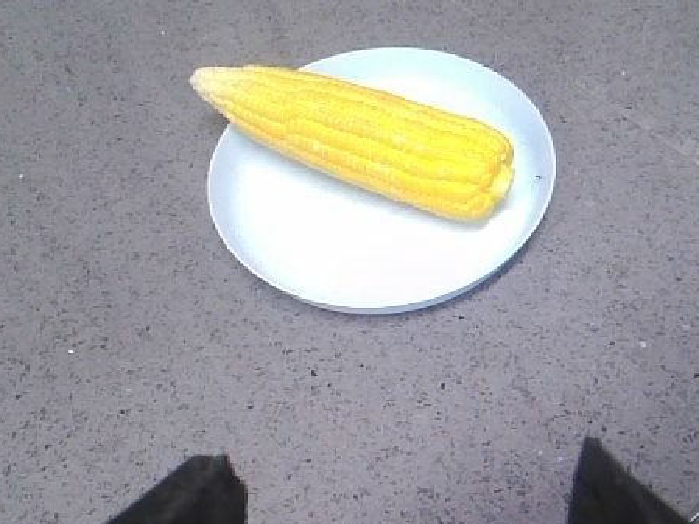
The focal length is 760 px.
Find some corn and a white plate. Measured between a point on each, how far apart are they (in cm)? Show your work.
Corn: pixel (433, 159), depth: about 36.8 cm
White plate: pixel (340, 248), depth: about 39.5 cm
Gap across the image: about 6.2 cm
Depth gap = 39.5 - 36.8 = 2.7 cm
Straight-line distance = sqrt(gap across the image^2 + depth gap^2) = sqrt(6.2^2 + 2.7^2) = 6.8 cm
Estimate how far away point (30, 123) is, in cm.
46.8
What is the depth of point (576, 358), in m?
0.356
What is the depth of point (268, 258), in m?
0.388
